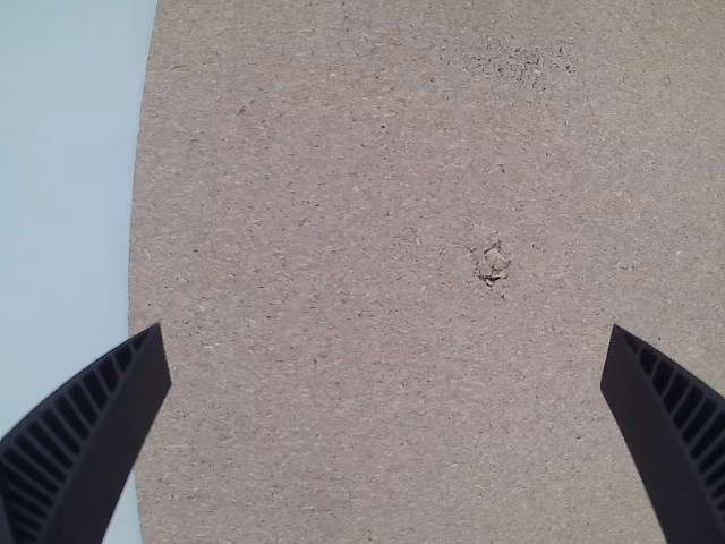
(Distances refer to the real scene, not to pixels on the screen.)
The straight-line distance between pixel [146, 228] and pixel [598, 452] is 18 cm.
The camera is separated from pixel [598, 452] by 21 cm.
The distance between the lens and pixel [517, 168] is 20 cm.
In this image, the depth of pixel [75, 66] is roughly 19 cm.
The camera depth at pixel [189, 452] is 20 cm.
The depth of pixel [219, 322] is 20 cm.
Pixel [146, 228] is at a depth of 19 cm.
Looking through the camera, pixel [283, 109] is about 19 cm away.
